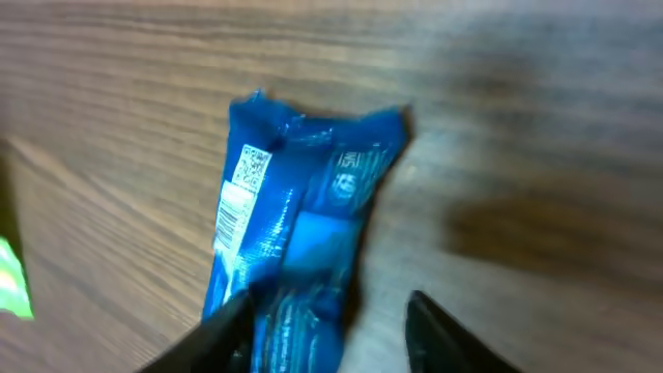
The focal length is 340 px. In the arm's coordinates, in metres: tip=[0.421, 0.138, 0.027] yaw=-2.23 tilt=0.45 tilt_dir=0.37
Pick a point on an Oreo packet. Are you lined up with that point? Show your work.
Oreo packet: at (307, 162)
Going straight down, the gripper lands at: (342, 288)
Gap right in the image ~ -0.011 m
Gap up in the image ~ 0.040 m
Image right, in the arm's axes = (cos(yaw), sin(yaw)) = (cos(-2.23), sin(-2.23)) = (-0.612, -0.790)
Image up, in the arm's axes = (-sin(yaw), cos(yaw)) = (0.790, -0.612)
Move = gap right * image right + gap up * image up = -0.011 * (-0.612, -0.790) + 0.040 * (0.790, -0.612) = (0.038, -0.016) m
New position = tip + move = (0.421, 0.138) + (0.038, -0.016) = (0.459, 0.122) m
Length of the move = sqrt(0.038**2 + (-0.016)**2) = 0.041 m
Lined up (within 0.02 m)? 0.041 >= 0.02, so no
